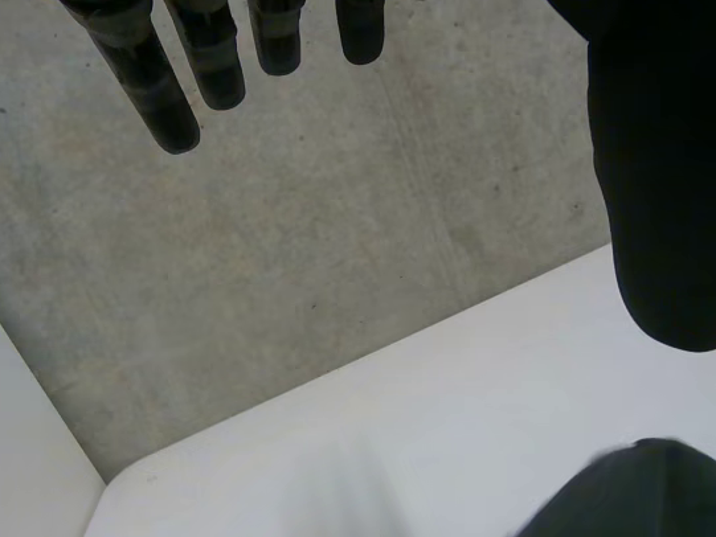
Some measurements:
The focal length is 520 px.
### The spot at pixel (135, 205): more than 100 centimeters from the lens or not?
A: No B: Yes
A

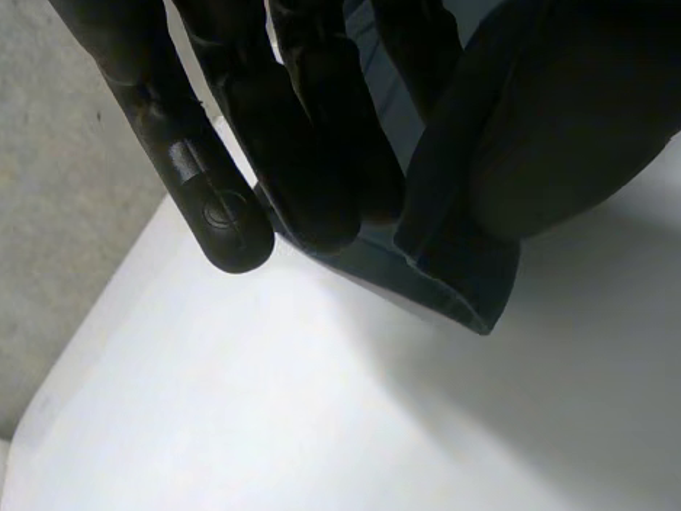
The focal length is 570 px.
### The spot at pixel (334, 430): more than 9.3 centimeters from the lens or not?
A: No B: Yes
B

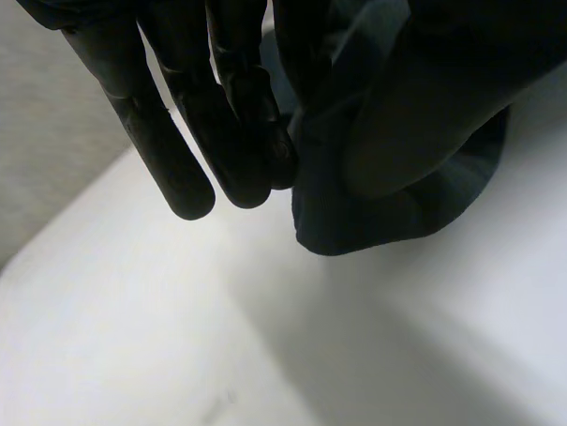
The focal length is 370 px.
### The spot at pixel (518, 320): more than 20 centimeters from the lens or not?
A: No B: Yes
A

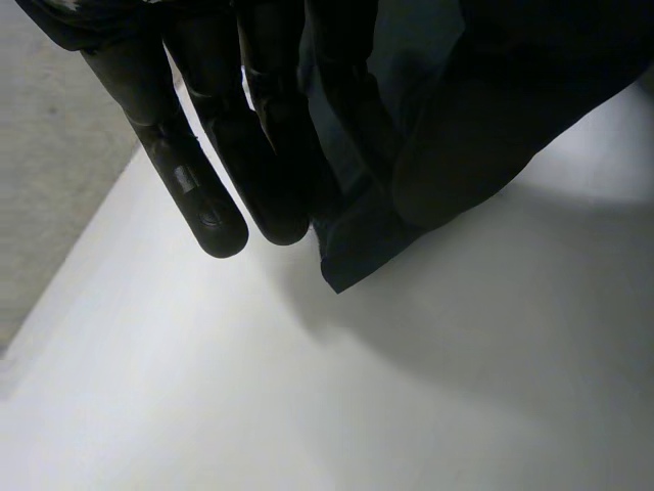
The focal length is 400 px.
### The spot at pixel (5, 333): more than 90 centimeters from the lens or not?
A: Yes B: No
B

